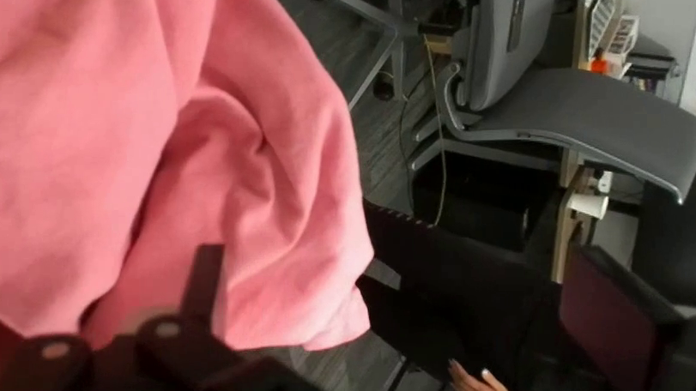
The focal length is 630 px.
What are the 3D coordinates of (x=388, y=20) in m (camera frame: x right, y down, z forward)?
(0.128, -0.577, 2.079)

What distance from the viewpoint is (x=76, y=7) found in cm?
17.9

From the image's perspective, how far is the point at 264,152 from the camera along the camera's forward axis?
22.1 cm

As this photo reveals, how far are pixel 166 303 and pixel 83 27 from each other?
92 mm

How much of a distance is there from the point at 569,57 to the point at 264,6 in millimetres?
2432

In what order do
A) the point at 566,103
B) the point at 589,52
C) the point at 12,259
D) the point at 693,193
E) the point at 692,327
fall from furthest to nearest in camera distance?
the point at 693,193 → the point at 589,52 → the point at 566,103 → the point at 12,259 → the point at 692,327

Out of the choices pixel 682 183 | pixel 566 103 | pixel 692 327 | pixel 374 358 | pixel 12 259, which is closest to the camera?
pixel 692 327

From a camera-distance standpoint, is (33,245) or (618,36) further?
(618,36)

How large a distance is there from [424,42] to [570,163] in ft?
2.54

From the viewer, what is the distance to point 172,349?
0.11 m

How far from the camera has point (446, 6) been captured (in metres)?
2.54

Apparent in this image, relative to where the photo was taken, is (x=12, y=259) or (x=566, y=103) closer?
(x=12, y=259)

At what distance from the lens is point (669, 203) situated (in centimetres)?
289.0

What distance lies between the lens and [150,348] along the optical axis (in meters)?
0.11

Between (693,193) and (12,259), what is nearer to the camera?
(12,259)

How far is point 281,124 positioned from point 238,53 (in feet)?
0.10

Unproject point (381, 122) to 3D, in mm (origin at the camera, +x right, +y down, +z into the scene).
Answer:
(135, -309, 2661)

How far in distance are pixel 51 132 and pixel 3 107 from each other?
0.57 inches

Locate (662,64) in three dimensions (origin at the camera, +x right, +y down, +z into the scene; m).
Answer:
(1.220, -0.515, 2.602)

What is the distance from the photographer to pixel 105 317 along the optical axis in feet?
0.66

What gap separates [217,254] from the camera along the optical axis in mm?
145

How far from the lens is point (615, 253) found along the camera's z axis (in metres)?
3.17

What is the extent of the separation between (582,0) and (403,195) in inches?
49.26
